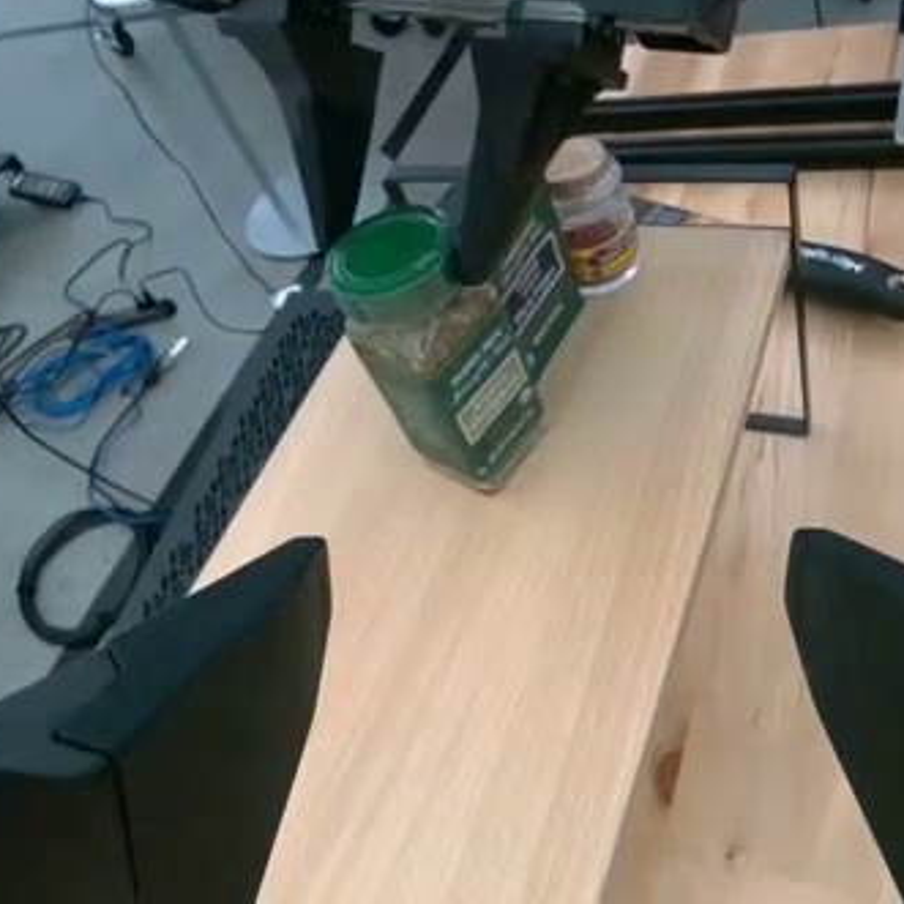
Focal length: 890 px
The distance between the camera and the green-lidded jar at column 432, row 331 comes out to 29.3 cm.
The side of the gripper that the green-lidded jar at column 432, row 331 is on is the left.
